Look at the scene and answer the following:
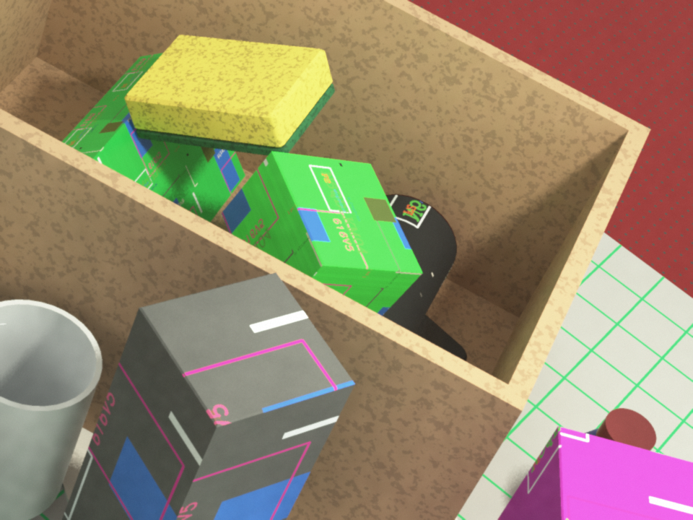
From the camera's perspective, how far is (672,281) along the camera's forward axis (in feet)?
8.376

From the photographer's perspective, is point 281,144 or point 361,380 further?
point 281,144

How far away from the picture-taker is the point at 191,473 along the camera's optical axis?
77.2 centimetres

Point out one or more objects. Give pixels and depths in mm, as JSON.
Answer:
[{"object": "box", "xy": [326, 226], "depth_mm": 943}]

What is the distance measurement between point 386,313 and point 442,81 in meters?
0.148

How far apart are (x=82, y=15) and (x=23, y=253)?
0.268 meters

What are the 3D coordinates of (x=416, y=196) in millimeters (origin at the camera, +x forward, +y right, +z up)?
(1116, 44, 40)

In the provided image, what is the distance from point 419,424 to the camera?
0.877 metres

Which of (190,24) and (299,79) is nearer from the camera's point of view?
(299,79)

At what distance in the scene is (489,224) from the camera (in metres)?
1.109

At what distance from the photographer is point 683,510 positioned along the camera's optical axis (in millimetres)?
799

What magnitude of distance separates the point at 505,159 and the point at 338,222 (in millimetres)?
164

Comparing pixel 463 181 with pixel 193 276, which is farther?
pixel 463 181

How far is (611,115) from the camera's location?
1035mm

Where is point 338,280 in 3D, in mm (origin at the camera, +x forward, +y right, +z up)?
(940, -4, -11)

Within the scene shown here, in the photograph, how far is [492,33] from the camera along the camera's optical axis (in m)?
2.834

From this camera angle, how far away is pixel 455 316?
112.4cm

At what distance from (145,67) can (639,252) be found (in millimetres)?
1603
